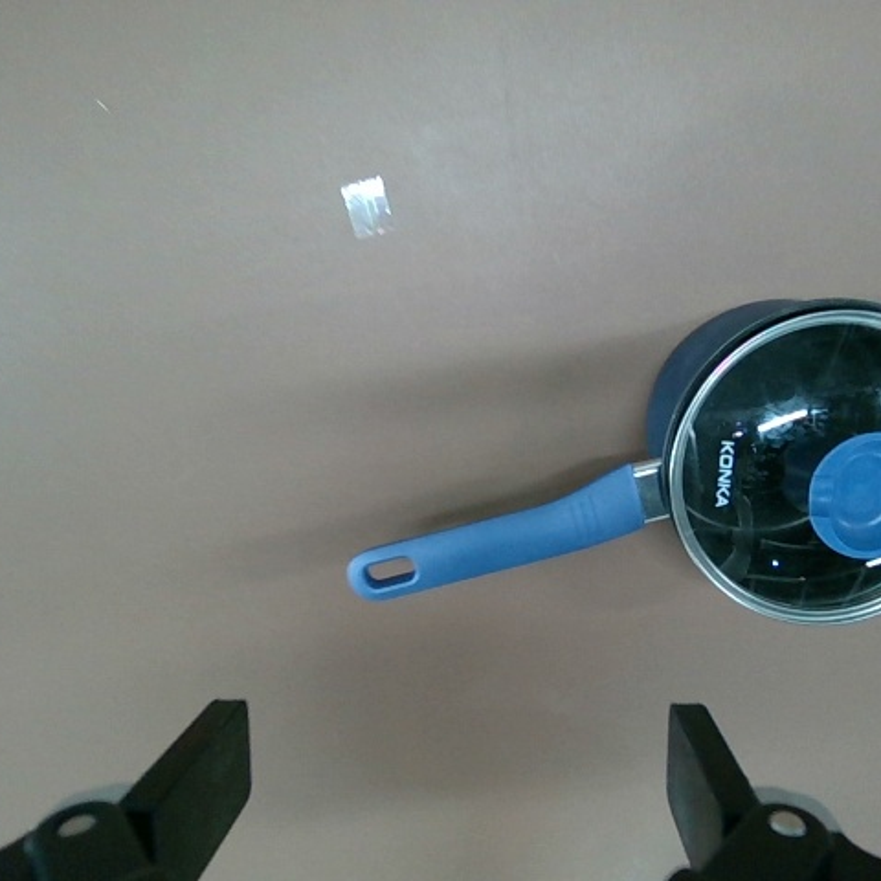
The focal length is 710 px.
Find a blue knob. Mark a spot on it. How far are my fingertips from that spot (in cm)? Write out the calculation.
Where the fingertips would meet: pixel (462, 717), depth ≈ 16.4 cm
Blue knob: pixel (865, 505), depth ≈ 33.3 cm
Forward = object depth − fingertip depth = 33.3 − 16.4 = 16.9 cm
Right of the fingertips ≈ 17.9 cm
Down from the fingertips ≈ -3.5 cm
Total distance = √(forward² + right² + down²) = √(16.9² + 17.9² + (-3.5)²) = 24.9 cm
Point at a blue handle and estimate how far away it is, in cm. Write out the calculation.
Position in the image: (601, 512)
Edges: (355, 588), (638, 496)
Apparent size = √((638 − 355)² + (588 − 496)²) = 298 px
Actual size ≈ 15.9 cm
Distance from the camera = focal length × actual size / apparent size = 710 × 15.9 / 298 = 37.9 cm
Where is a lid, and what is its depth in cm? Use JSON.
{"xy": [834, 457], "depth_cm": 32.9}
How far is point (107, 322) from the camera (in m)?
0.44
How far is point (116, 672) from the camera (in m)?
0.50
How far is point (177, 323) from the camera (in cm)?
43.6
